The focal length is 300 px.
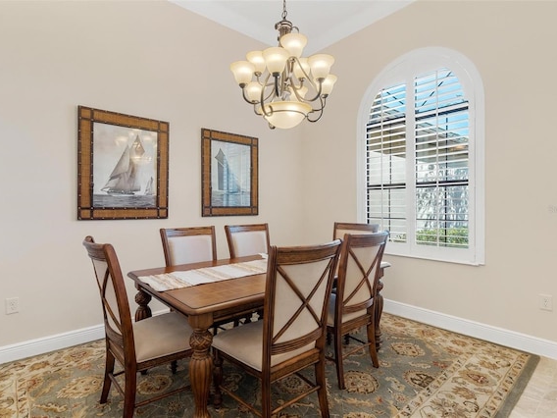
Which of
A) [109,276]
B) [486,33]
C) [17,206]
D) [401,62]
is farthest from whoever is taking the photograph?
[401,62]

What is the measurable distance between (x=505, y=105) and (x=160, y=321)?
3.27 meters

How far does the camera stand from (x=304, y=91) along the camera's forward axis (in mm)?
2384

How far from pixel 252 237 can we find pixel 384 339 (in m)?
1.54

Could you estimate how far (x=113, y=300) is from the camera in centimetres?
159

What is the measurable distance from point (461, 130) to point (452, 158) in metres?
0.27

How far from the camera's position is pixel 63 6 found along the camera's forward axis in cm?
258

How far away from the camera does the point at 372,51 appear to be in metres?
3.68

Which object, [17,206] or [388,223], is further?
[388,223]

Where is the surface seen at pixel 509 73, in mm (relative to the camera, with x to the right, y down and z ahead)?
(1994, -1175, 2695)

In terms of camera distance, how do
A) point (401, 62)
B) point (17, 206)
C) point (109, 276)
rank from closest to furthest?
1. point (109, 276)
2. point (17, 206)
3. point (401, 62)

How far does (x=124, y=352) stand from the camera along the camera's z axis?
5.10 feet

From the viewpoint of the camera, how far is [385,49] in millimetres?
3550

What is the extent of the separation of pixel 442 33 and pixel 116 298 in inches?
144

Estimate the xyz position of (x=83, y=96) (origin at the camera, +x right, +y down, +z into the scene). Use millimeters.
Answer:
(-1743, -1005, 2676)

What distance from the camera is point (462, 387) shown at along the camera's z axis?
2081mm

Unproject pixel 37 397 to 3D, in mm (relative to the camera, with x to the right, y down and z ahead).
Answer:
(-1530, 1199, 1891)

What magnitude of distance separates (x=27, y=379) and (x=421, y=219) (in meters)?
3.65

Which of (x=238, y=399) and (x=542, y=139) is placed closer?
(x=238, y=399)

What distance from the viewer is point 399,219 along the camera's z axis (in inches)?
137

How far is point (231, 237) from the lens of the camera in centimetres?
287

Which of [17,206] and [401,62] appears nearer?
[17,206]

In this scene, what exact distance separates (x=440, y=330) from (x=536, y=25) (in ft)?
9.14
